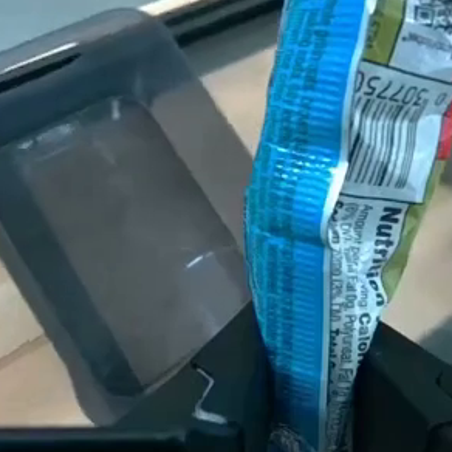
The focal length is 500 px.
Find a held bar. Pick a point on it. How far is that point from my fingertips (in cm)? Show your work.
Where the fingertips would meet: pixel (303, 321), depth ≈ 11.0 cm
Held bar: pixel (367, 135), depth ≈ 6.7 cm
Forward = object depth − fingertip depth = 6.7 − 11.0 = -4.3 cm
Right of the fingertips ≈ 0.5 cm
Down from the fingertips ≈ -3.2 cm
Straight-line distance = √(forward² + right² + down²) = √((-4.3)² + 0.5² + (-3.2)²) = 5.4 cm
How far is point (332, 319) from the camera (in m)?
0.07
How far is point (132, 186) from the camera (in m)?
0.33
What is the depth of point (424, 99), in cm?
6.7
